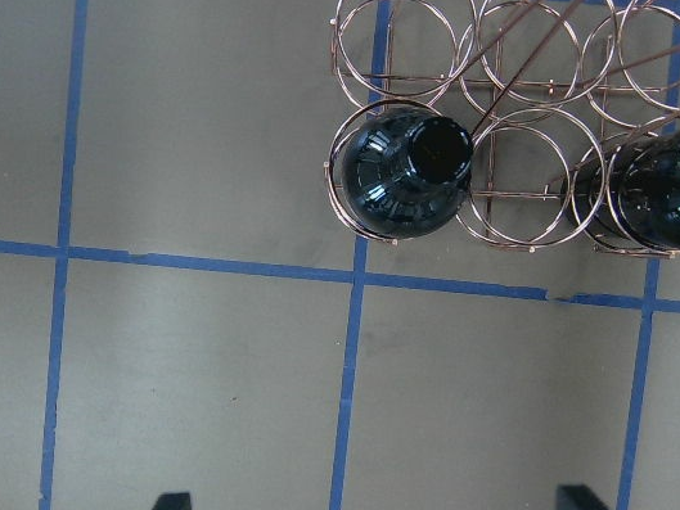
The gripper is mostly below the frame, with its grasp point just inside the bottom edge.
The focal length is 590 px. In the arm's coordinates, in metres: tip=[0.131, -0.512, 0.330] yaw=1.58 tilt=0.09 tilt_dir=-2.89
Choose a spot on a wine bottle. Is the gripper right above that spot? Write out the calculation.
Wine bottle: at (406, 161)
Going straight down, the gripper lands at: (351, 353)
Offset right in the image ~ 0.020 m
Offset up in the image ~ 0.106 m
Image right, in the arm's axes = (cos(yaw), sin(yaw)) = (cos(1.58), sin(1.58)) = (-0.009, 1.000)
Image up, in the arm's axes = (-sin(yaw), cos(yaw)) = (-1.000, -0.009)
Move = offset right * image right + offset up * image up = 0.020 * (-0.009, 1.000) + 0.106 * (-1.000, -0.009) = (-0.106, 0.019) m
Target = tip + move = (0.131, -0.512) + (-0.106, 0.019) = (0.025, -0.493) m
Length of the move = sqrt((-0.106)**2 + 0.019**2) = 0.108 m
Lined up (within 0.02 m)? 0.108 >= 0.02, so no
